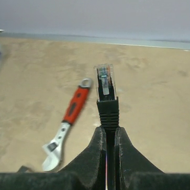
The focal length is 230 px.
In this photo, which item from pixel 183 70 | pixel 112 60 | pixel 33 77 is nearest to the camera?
pixel 183 70

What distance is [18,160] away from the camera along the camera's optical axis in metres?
0.583

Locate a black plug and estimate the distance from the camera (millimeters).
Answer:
(106, 91), 137 millimeters

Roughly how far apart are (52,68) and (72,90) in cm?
11.2

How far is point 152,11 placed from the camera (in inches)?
21.42

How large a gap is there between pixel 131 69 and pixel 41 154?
1.029 ft

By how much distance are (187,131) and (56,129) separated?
31.6 centimetres

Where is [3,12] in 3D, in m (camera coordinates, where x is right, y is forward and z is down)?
(-0.299, 0.790, -0.270)

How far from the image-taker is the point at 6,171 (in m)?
0.582

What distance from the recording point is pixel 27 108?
25.79 inches

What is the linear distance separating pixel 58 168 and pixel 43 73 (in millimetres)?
298

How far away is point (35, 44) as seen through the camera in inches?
30.68

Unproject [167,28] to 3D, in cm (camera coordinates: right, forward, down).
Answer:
(18.4, 57.0, -16.9)

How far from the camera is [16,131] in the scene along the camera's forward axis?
631 millimetres

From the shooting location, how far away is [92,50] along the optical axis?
670 mm

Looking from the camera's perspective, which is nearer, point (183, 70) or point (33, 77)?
point (183, 70)

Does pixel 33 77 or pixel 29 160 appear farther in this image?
pixel 33 77

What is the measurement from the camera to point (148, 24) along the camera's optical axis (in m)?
0.588
